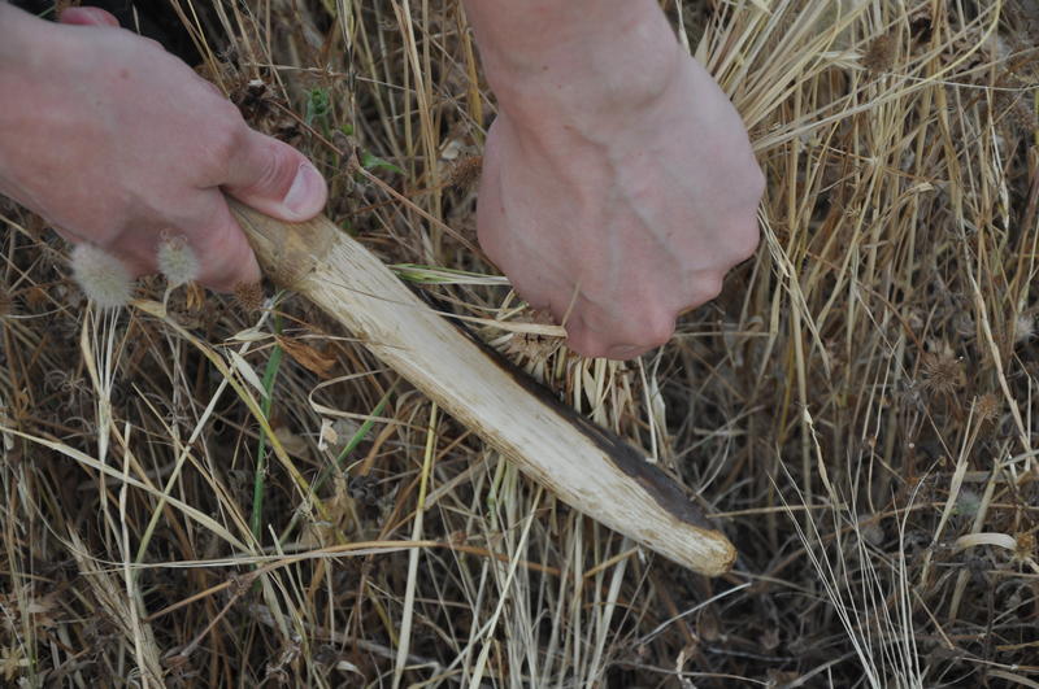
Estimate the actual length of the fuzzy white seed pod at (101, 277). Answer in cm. around 2.4 cm
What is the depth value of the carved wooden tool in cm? around 50.3 cm
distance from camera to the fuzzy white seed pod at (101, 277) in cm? around 45.8 cm
